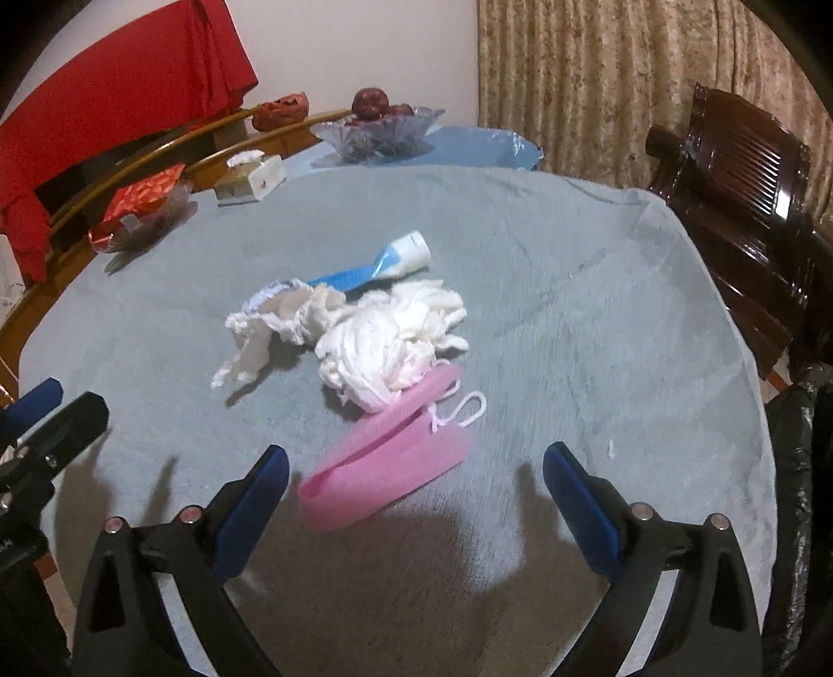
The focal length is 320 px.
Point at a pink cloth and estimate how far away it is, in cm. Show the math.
Position in the image: (391, 452)
Endpoints: (362, 417), (413, 490)
Size in the image = sqrt((413 - 362)^2 + (490 - 417)^2) = 89 px
Physical size: about 3.8 cm
Depth = focal length * physical size / size in the image = 320 * 3.8 / 89 = 13.7 cm
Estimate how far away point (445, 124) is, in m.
1.82
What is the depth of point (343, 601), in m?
0.10
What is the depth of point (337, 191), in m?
0.39
